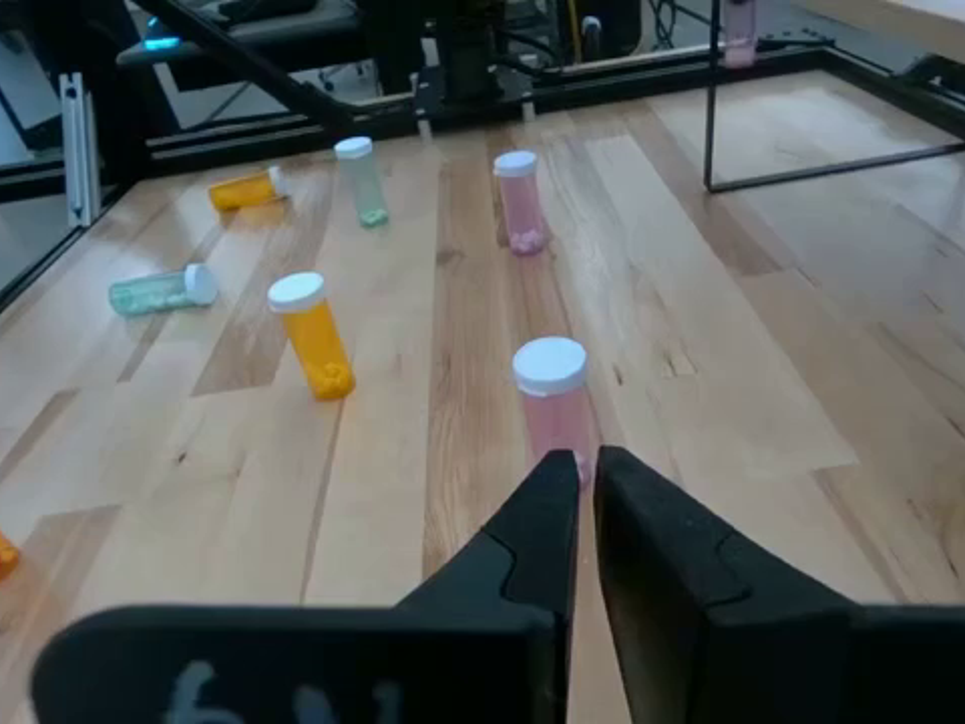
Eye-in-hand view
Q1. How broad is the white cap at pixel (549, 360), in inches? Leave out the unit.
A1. 1.0

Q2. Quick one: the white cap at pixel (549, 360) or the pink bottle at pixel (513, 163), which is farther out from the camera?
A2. pink bottle

